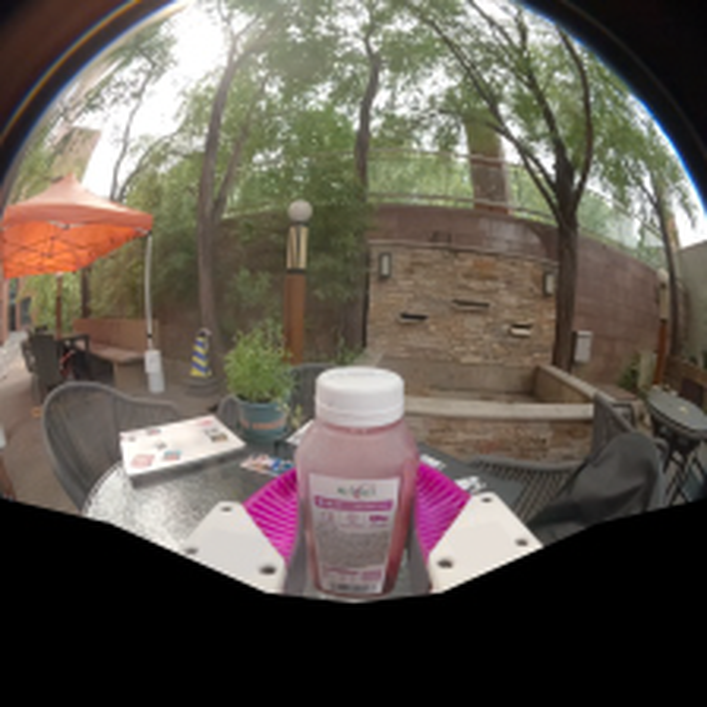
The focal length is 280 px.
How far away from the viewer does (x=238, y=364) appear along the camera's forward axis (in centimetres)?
65.2

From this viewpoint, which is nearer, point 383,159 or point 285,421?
point 285,421

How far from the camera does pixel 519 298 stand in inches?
115.46

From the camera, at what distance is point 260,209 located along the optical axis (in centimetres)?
289.6

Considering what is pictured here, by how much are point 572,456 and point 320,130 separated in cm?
436.5

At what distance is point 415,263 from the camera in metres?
3.206

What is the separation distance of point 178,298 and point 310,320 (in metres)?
1.967

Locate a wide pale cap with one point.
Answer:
(358, 396)

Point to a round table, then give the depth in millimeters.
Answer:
(165, 509), 347 millimeters

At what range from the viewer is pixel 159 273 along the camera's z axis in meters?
3.084

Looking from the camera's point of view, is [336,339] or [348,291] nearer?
[348,291]

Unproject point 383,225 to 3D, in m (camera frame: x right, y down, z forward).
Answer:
(0.361, -1.618, 3.268)

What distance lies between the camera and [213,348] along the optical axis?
302.2 centimetres

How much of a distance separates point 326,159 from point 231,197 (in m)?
1.323

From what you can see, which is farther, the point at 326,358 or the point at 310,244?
the point at 326,358

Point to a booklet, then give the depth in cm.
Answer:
[181,446], 54.2 cm

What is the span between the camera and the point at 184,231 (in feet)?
9.520

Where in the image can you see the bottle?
(355, 481)

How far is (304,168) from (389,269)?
165.8 cm

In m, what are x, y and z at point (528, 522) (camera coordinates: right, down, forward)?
(0.359, 0.352, 0.395)

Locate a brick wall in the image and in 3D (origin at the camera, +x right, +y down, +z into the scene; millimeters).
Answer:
[475,310], at (1452, -498, 3105)

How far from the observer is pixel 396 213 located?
3205 mm

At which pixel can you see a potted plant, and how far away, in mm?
(260, 377), 646 mm
